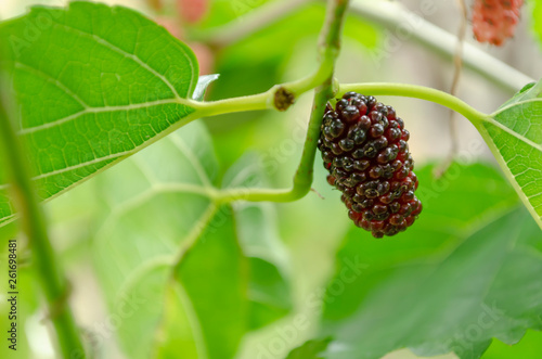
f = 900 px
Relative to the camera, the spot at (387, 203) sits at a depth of 153 mm.
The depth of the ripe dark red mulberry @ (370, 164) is 152 mm.
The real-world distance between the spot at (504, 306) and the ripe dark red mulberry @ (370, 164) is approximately 48 mm.
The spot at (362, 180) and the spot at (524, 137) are 30 mm apart.
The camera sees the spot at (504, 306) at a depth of 178 mm.
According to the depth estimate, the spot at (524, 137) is 157 mm from the camera.
